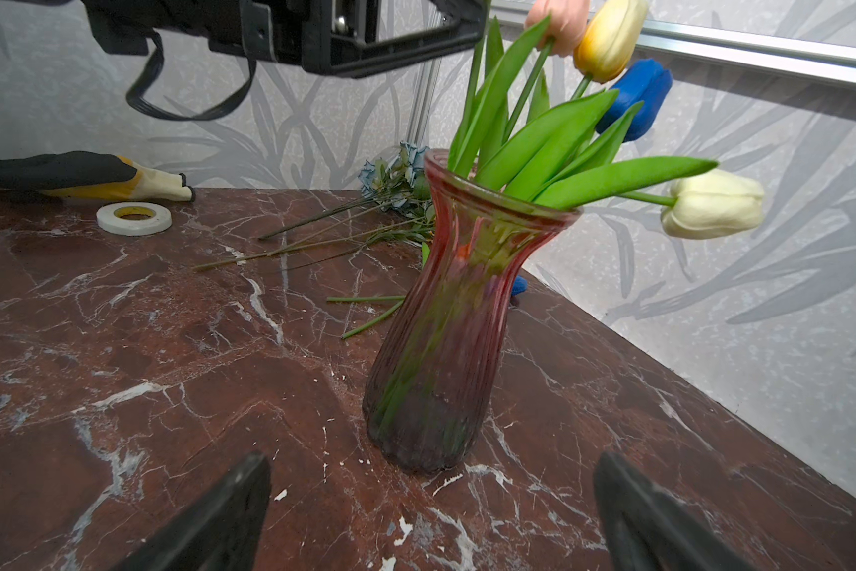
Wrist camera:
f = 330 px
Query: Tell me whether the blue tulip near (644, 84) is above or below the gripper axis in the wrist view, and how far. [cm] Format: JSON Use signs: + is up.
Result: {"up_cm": 9.4}
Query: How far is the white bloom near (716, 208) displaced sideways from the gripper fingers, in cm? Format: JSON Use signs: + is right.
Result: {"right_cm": 15.0}
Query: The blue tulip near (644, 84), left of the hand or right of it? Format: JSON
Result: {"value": "right"}
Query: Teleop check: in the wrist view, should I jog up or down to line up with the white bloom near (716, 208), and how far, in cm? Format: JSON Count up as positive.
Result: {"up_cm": 4.0}
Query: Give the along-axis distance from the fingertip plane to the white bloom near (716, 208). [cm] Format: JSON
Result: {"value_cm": 10.4}
